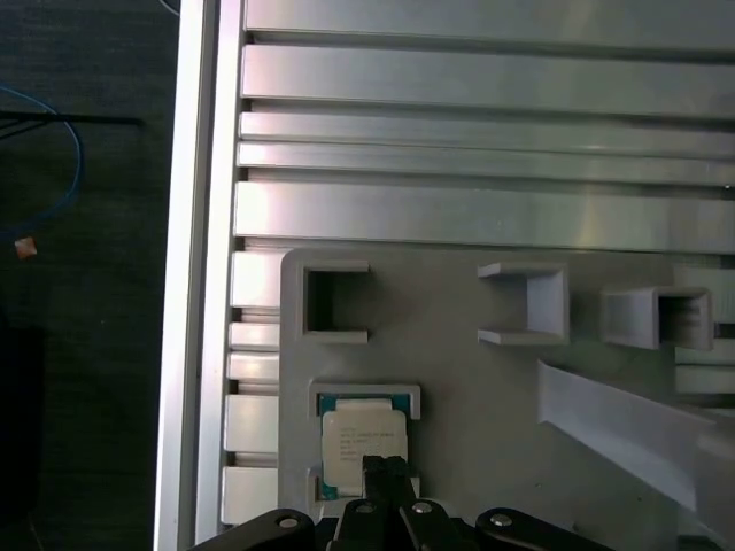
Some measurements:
**Estimate depth: the cpu at pixel (364, 441). No need to be exact.**
It's about 228 millimeters away.

**From this vantage point, how far off is the tray at pixel (459, 392)? No need to be exact.**
I'd say 246 millimeters.

**The surface at (269, 202) — depth? No need to be exact.**
Close to 255 millimeters.

**If you measured straight from the tray at pixel (459, 392) to the cpu at pixel (364, 441) with a ruler, what would you get? No need to be exact.**
About 58 millimeters apart.

**Estimate the distance between the camera and the surface at (605, 45). No need to be exact.**
It's 260 millimeters away.

